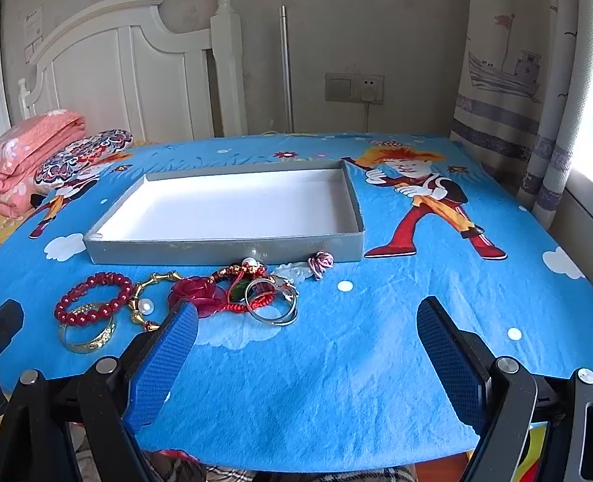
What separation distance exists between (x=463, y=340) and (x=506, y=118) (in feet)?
1.91

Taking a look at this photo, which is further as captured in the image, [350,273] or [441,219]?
[441,219]

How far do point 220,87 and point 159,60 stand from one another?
0.28 meters

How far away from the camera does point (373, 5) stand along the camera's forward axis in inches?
25.69

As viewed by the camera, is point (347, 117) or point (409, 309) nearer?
point (409, 309)

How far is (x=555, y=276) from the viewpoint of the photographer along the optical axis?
0.736 feet

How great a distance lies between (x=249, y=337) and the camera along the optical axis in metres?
0.21

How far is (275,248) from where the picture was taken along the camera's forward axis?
26.7cm

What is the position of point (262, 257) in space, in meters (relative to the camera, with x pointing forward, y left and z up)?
(0.273, 0.031, -0.015)

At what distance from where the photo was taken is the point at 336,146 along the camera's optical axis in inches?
21.20

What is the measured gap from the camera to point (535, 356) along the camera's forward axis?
0.17m

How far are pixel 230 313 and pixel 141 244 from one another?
0.12 metres

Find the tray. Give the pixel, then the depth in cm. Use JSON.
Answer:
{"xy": [227, 249], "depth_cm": 26.9}

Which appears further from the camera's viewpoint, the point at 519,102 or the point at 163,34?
the point at 163,34

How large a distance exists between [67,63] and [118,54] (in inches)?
15.30

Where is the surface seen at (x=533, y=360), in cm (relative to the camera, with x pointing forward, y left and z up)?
(16.3, -17.2, -9.2)

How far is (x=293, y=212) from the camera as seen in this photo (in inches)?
13.66

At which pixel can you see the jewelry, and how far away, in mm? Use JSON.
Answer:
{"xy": [93, 306], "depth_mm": 237}

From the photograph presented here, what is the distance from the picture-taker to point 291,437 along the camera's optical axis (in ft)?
0.50
